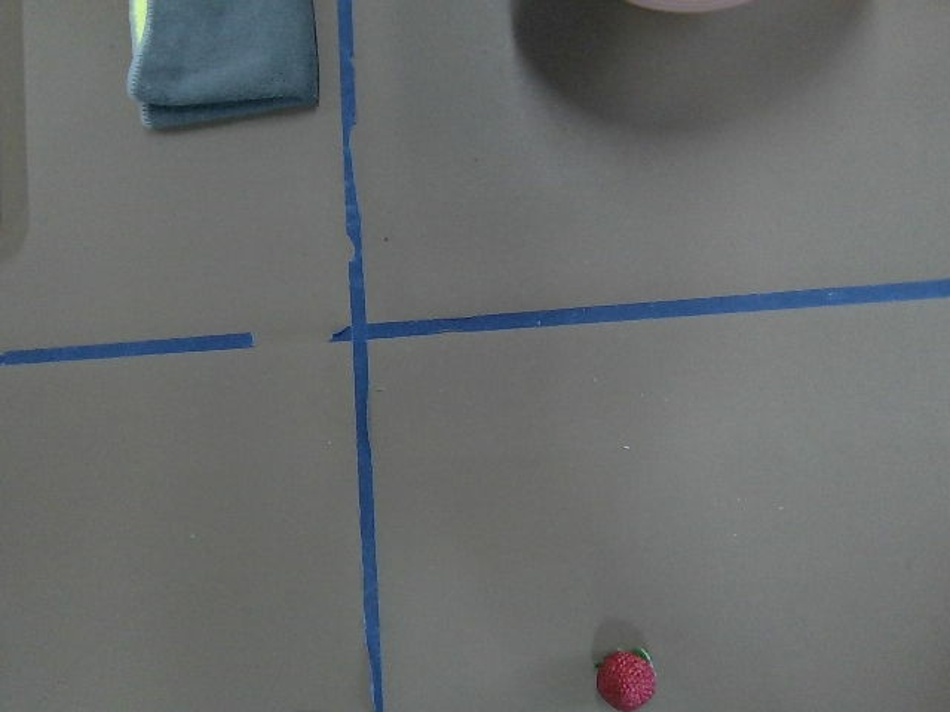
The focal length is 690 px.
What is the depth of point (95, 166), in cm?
46.4
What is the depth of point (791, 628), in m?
0.39
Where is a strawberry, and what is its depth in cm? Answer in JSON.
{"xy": [625, 674], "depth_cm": 37.4}
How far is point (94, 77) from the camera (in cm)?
46.6
